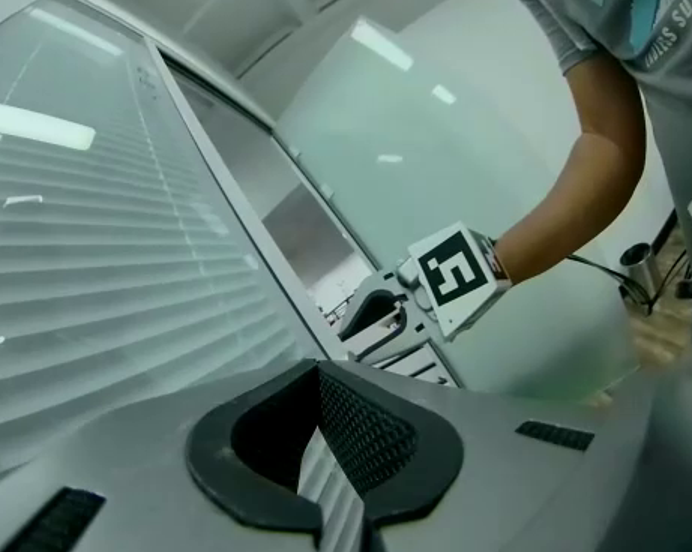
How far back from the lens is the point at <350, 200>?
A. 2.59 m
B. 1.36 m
B
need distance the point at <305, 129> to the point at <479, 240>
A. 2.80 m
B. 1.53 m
B
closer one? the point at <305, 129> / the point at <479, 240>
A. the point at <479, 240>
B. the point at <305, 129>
A
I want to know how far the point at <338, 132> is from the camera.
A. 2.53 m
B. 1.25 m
B
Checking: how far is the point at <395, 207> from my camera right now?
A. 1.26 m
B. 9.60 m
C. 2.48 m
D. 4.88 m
A
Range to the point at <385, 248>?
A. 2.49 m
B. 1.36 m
B
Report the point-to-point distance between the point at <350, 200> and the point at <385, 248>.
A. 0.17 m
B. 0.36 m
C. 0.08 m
B
